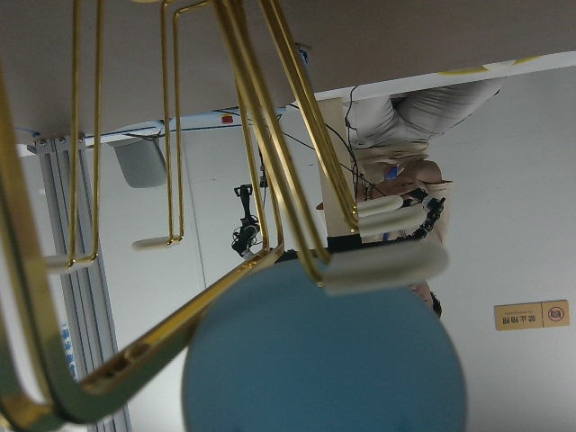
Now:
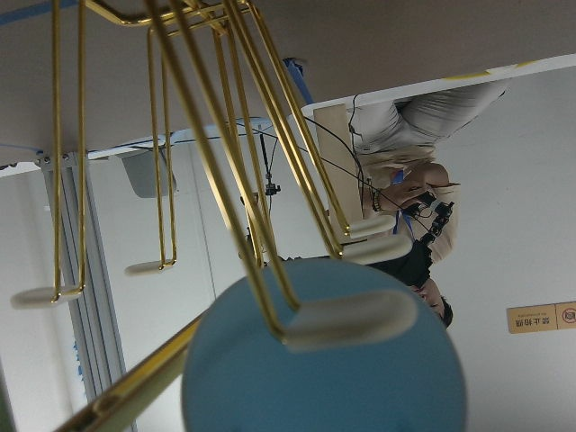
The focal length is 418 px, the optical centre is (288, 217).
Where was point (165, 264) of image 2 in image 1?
[172, 239]
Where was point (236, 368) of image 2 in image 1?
[258, 325]
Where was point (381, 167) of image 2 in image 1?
[375, 163]
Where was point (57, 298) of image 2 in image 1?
[71, 264]
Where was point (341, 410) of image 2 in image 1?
[359, 368]
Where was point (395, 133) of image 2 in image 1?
[390, 129]
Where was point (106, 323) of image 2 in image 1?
[100, 308]
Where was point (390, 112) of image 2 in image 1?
[385, 107]
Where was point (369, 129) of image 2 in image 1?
[364, 123]
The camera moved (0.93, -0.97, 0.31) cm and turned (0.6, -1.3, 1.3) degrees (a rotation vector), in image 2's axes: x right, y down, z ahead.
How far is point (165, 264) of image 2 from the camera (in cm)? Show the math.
In image 1: (172, 239)
Lens distortion: small
Corrected for the turn = (172, 239) rotated by (-0.6, 1.3, -1.3) degrees = (183, 246)
Disparity in x = 183 - 165 = 18 px
Pixels from centre = 183 - 288 = -105 px
Depth = (focal length * move right - pixels from centre * move ahead) / disparity = (418 * 0.93 - (-105) * 0.31) / 18 = (388.74 - (-32.55)) / 18 = 421.29 / 18 = 23.4 cm
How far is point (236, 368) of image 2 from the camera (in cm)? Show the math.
In image 1: (258, 325)
Lens distortion: small
Corrected for the turn = (258, 325) rotated by (-0.6, 1.3, -1.3) degrees = (270, 330)
Disparity in y = 330 - 368 = -38 px
Pixels from centre = 330 - 217 = 113 px
Depth = (focal length * move down - pixels from centre * move ahead) / disparity = (418 * (-0.97) - 113 * 0.31) / (-38) = (-405.46 - 35.03) / (-38) = -440.49 / (-38) = 11.6 cm
